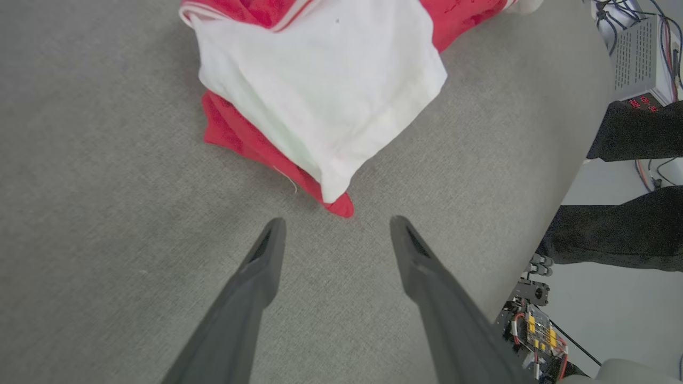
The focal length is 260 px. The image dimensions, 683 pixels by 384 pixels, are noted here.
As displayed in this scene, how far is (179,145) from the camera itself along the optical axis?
0.618 feet

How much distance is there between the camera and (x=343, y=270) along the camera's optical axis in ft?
0.699

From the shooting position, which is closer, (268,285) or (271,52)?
(268,285)

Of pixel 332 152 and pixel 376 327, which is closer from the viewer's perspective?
pixel 332 152

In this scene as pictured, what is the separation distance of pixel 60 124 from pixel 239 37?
0.145 metres

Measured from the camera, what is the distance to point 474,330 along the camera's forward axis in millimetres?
61

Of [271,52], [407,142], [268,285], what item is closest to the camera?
[268,285]

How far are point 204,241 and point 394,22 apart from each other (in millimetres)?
189

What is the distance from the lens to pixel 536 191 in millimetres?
327

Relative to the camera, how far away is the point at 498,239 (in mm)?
292

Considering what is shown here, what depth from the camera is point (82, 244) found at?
0.527 feet

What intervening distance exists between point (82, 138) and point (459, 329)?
238 mm

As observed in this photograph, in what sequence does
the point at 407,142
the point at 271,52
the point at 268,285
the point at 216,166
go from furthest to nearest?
the point at 407,142, the point at 216,166, the point at 271,52, the point at 268,285

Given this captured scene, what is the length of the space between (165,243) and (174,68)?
12.9 cm

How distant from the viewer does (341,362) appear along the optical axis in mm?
206

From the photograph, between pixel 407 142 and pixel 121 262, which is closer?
pixel 121 262

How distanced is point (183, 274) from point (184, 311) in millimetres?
24

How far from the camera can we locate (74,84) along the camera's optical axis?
17.4 cm

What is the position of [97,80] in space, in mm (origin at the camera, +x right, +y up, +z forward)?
(-171, 73, 178)

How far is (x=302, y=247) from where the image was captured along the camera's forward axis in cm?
20.4

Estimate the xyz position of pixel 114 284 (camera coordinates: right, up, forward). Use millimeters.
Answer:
(-143, -64, 162)

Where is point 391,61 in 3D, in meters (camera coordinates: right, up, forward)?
(0.032, 0.075, 0.160)

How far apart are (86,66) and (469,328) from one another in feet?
0.872
